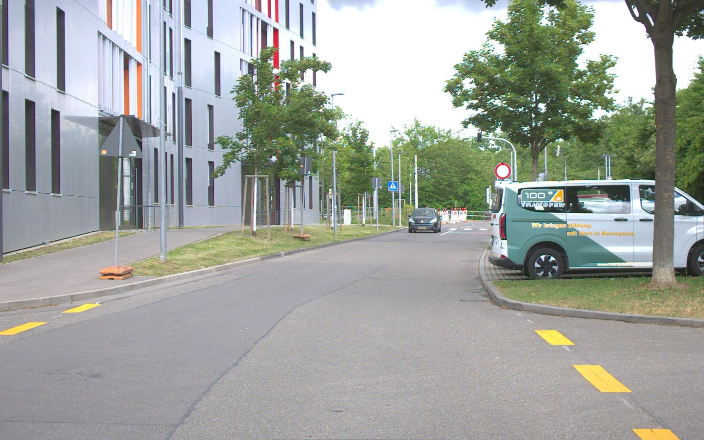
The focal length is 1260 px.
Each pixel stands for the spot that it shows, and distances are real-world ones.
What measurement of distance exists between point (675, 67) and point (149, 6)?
106ft

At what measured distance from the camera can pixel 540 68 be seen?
146ft

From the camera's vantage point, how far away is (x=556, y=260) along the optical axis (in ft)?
78.7

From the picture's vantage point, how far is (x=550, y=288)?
21909mm

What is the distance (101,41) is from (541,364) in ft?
94.0

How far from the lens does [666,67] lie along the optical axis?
61.6ft

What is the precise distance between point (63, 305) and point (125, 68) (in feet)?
82.0

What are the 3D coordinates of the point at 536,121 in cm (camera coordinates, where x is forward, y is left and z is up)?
(4397, -654, 328)

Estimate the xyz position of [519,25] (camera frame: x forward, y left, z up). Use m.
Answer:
(46.01, -6.22, 6.91)

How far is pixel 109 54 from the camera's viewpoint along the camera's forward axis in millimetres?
39402

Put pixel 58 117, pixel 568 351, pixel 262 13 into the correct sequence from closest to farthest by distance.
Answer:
pixel 568 351
pixel 58 117
pixel 262 13

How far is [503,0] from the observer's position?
2063cm

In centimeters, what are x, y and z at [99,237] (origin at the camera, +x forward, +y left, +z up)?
(3638, 725, -64)

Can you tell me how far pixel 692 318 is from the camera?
15.4 metres

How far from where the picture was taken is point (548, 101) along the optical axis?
1778 inches

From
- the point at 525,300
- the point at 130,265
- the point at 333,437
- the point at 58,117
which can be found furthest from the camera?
the point at 58,117

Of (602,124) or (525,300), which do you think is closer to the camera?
(525,300)

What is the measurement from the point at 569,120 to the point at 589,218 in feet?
66.2

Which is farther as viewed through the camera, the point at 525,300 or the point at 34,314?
the point at 525,300

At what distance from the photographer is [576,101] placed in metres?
46.0

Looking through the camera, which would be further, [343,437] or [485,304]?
[485,304]

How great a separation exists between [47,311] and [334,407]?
31.5 feet

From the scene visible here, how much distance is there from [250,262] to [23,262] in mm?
6141
